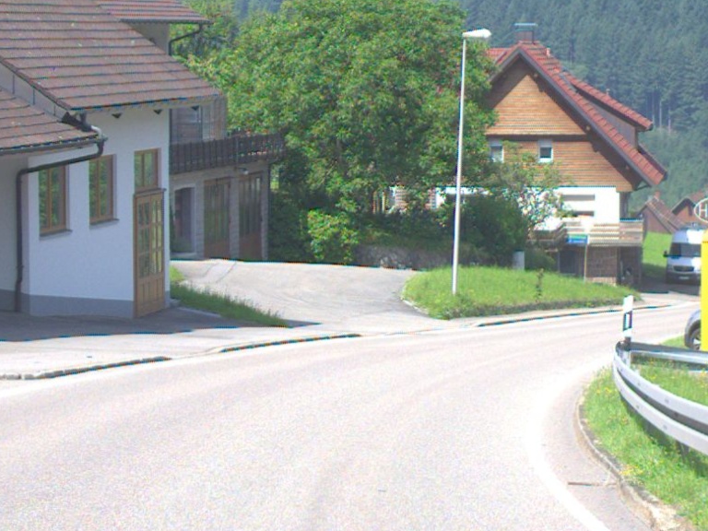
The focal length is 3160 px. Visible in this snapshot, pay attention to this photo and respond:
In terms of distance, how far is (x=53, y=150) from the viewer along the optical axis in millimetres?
64335

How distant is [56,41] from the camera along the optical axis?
217 feet

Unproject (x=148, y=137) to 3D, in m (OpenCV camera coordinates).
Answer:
(-4.65, -2.88, 71.60)

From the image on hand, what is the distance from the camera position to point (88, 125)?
61.5m

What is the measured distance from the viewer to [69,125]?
60.7 m

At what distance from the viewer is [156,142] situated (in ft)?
238

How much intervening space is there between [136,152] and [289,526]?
5317cm

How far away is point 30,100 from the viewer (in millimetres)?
61565

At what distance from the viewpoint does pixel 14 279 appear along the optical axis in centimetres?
6471

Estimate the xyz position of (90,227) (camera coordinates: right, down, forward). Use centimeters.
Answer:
(-558, -81, 6683)

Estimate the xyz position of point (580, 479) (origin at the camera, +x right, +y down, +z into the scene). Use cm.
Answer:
(175, 165, 2441)

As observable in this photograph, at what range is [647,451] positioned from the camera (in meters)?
26.8

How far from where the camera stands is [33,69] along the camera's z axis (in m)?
63.4
